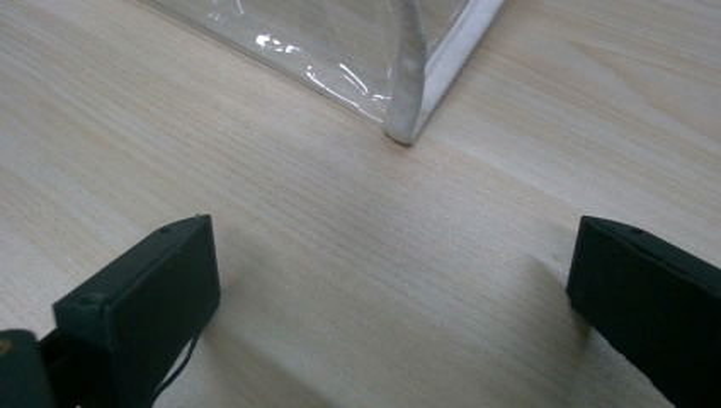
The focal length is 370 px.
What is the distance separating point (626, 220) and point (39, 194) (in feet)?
0.574

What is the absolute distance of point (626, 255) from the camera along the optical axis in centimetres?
6.9

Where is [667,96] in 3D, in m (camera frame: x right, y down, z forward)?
(0.108, -0.038, 0.129)

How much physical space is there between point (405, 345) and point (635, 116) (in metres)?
0.110

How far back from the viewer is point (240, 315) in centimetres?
9.5

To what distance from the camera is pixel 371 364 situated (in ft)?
0.293

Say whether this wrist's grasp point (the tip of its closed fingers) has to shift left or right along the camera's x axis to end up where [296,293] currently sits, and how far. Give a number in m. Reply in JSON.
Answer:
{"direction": "left", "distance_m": 0.025}

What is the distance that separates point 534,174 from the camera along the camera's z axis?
11.4cm

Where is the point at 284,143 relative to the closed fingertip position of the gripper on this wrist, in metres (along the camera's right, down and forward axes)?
(-0.033, -0.026, 0.007)

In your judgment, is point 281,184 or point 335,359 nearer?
point 335,359

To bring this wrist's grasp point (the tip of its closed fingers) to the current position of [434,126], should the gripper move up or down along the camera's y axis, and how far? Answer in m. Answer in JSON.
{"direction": "up", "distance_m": 0.032}

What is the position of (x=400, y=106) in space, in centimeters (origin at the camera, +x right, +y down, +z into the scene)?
(1.2, -2.9, 11.0)

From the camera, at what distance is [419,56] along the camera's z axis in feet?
0.307

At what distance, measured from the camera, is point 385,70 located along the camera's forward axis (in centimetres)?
13.4

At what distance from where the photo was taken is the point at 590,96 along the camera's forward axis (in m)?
0.129

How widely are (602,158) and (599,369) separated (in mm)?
64

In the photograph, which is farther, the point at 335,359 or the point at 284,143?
the point at 284,143

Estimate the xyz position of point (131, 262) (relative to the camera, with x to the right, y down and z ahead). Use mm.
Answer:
(-39, 10, 63)

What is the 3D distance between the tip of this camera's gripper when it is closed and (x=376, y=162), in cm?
2.0

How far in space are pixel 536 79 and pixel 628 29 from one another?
50 mm

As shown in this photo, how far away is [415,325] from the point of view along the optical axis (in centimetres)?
9.3

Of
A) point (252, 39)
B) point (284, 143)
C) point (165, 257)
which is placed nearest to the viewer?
point (165, 257)

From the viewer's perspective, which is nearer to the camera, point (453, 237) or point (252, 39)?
point (453, 237)

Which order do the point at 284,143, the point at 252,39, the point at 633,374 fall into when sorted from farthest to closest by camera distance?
the point at 252,39 → the point at 284,143 → the point at 633,374

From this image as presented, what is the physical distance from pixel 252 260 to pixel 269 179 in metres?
0.026

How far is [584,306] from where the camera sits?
88 mm
